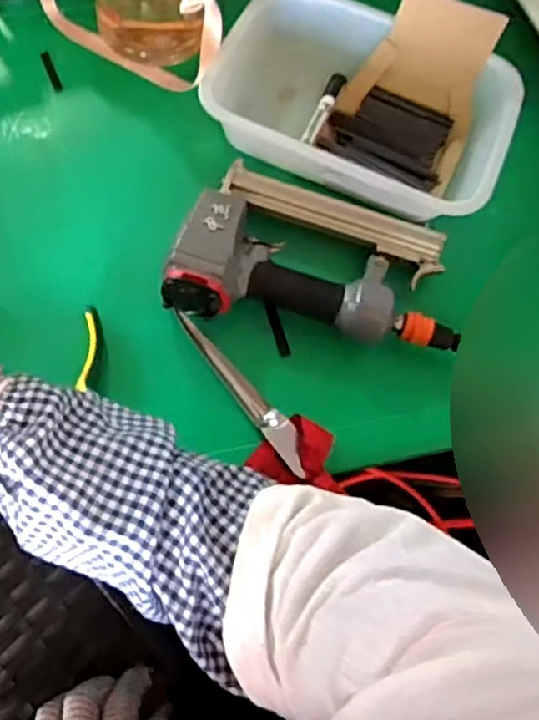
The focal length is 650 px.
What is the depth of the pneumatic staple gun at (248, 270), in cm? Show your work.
Opposite edges: (160, 288), (459, 332)
True size: about 27.2 cm
Size in pixels = sqrt((459 - 160)^2 + (332 - 288)^2) = 302 px
Distance from the camera = focal length * true size / size in pixels = 650 * 27.2 / 302 = 58.5 cm
